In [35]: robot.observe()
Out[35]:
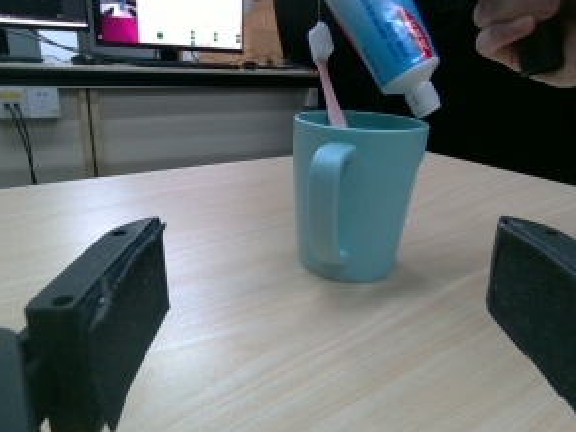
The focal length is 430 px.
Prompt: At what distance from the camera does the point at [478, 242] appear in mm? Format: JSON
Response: {"value_mm": 353}

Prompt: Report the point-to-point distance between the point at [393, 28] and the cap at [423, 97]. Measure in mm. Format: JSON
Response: {"value_mm": 42}

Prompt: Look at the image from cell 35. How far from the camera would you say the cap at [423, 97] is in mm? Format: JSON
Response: {"value_mm": 251}

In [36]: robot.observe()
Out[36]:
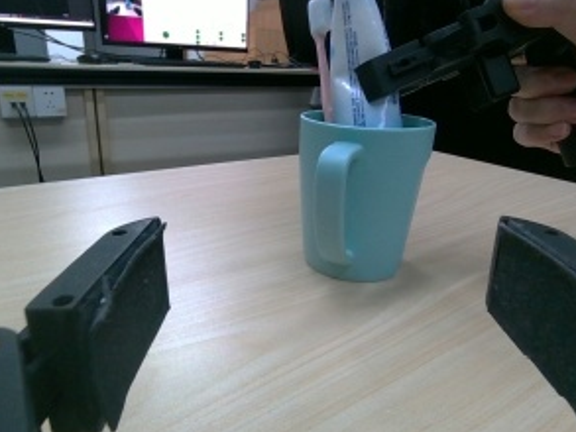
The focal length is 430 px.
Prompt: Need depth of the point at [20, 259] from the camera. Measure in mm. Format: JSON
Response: {"value_mm": 287}

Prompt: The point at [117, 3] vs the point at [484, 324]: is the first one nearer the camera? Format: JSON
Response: {"value": false}

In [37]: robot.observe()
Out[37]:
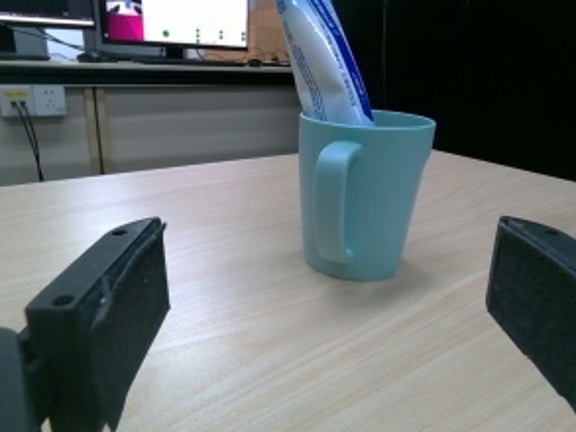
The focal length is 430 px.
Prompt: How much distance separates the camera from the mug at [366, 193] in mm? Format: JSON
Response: {"value_mm": 249}

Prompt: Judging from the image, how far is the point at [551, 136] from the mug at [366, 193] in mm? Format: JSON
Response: {"value_mm": 895}

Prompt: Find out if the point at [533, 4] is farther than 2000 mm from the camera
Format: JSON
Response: {"value": false}

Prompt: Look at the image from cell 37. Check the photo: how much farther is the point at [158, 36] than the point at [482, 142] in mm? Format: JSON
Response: {"value_mm": 535}

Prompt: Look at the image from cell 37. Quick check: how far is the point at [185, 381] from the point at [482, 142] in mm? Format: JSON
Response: {"value_mm": 1099}

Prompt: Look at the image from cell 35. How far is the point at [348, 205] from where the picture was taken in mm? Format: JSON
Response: {"value_mm": 254}

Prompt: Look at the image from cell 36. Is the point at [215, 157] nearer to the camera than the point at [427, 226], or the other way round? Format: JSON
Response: {"value": "point at [427, 226]"}

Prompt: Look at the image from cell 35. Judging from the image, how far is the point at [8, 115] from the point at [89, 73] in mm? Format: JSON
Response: {"value_mm": 284}

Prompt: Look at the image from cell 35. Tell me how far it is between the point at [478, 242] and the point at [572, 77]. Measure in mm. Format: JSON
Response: {"value_mm": 149}

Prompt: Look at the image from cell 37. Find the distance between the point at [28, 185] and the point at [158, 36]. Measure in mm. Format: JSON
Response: {"value_mm": 1391}

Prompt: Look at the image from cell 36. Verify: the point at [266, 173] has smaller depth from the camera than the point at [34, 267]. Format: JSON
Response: {"value": false}

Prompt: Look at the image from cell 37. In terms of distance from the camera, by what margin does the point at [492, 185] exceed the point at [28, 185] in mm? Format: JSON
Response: {"value_mm": 74}

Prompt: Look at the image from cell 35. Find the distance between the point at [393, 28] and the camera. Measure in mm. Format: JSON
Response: {"value_mm": 240}

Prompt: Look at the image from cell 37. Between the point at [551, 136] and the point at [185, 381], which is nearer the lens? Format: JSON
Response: {"value": "point at [185, 381]"}

